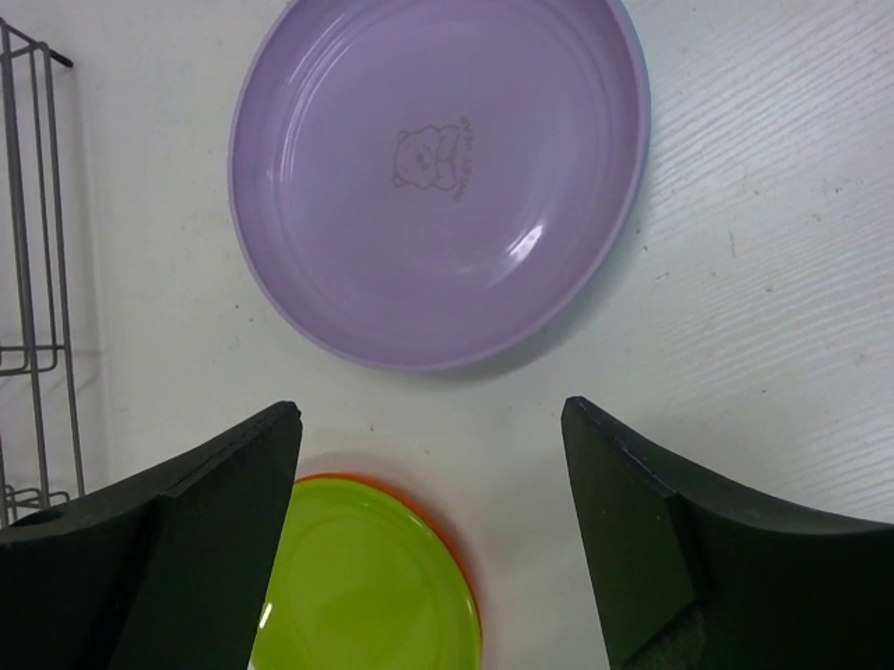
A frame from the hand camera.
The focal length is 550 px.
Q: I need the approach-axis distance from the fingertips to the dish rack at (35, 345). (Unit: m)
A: around 0.16m
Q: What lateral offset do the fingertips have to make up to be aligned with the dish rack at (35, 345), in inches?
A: 11in left
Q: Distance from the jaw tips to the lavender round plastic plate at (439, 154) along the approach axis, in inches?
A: around 6in
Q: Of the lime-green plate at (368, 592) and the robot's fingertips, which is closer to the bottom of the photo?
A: the lime-green plate at (368, 592)
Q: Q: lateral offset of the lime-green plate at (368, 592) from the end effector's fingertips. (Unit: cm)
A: 4cm left
